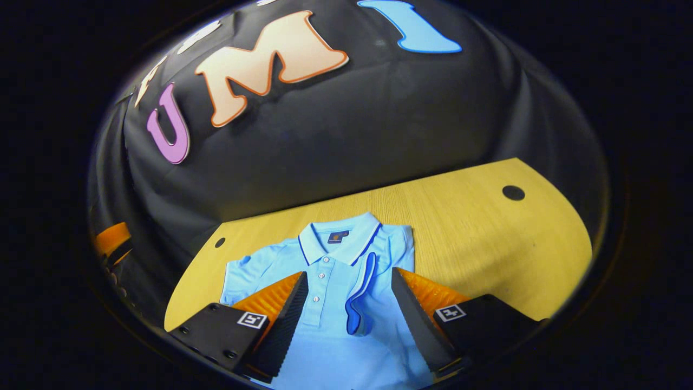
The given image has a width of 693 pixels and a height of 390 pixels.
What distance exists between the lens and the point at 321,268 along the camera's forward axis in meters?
0.272

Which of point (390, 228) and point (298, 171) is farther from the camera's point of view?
point (298, 171)

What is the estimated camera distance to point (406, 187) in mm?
400

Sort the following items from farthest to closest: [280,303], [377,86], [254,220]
[254,220] > [377,86] > [280,303]

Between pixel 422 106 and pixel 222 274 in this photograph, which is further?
pixel 222 274

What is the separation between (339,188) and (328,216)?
87 millimetres

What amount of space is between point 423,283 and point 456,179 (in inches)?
13.60

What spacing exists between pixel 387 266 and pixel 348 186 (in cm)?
25.5

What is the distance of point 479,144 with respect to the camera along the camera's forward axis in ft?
1.069

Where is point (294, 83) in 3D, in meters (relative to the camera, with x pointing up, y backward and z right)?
(0.267, -0.262, -0.107)

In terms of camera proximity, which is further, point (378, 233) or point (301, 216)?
point (301, 216)

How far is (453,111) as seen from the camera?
0.284 meters

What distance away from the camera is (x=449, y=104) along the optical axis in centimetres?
27.4

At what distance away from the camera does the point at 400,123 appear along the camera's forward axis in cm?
31.8

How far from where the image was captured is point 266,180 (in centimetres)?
42.5

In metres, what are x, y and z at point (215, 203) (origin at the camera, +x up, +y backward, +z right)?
(-0.016, -0.457, -0.441)

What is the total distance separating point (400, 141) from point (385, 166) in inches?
2.99

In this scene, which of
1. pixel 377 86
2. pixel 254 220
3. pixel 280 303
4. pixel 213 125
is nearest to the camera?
pixel 280 303

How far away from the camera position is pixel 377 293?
202 mm

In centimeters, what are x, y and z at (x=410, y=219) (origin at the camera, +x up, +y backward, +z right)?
(-4.4, -31.0, 12.1)

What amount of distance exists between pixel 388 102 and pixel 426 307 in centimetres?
36.6

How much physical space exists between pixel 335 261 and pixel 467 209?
0.880 ft

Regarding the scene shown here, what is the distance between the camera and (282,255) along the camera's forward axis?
0.325 meters
